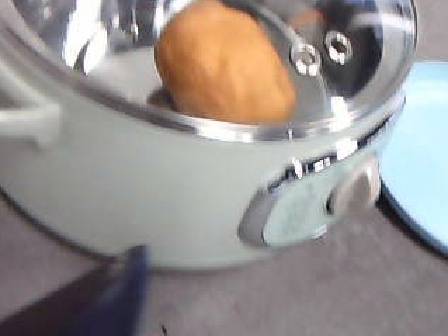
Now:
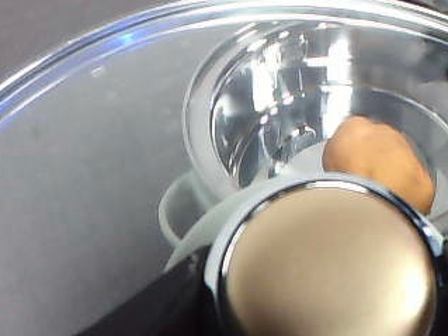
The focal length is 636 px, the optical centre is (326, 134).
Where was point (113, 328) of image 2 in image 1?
on the gripper
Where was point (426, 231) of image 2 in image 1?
moved
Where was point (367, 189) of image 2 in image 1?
moved
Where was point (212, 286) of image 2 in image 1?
moved
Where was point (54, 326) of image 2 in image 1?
out of view
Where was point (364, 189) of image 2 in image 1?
moved
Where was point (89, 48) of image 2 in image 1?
out of view
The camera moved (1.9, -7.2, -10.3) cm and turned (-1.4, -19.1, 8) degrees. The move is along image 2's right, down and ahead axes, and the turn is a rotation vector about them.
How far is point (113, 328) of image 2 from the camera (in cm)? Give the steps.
In image 1: it moves with the camera, so can't triangulate
Depth by eye ≈ 9.4 cm
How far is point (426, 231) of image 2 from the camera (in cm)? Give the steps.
In image 1: it moved, so can't triangulate
Depth by eye ≈ 11.8 cm
